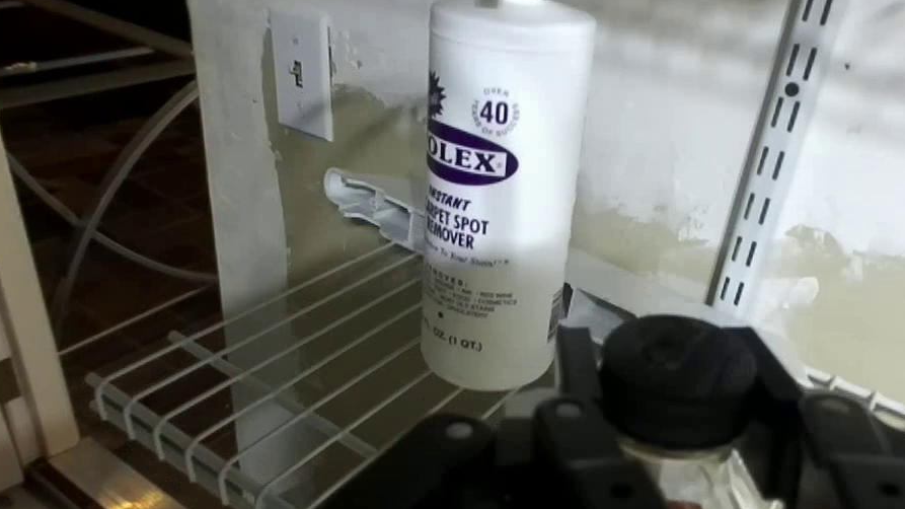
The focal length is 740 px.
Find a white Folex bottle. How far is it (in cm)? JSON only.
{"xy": [507, 187], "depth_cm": 35.9}
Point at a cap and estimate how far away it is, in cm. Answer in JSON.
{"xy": [679, 389], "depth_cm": 14.2}
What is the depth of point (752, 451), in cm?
14.5
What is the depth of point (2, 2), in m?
2.486
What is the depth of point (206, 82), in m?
0.767
